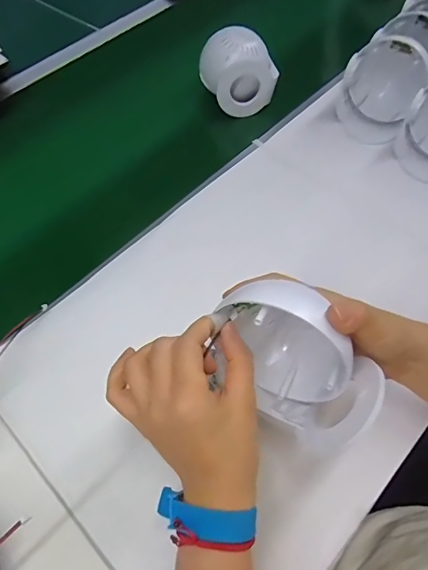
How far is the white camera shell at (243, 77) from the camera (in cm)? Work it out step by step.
Edges: (212, 34), (265, 106)
True size ≈ 14.0 cm
Size in the image = √((265 − 212)² + (106 − 34)²) = 89 px
Focal length ≈ 420 px
Depth = focal length × true size / size in the image = 420 × 14.0 / 89 = 66.1 cm
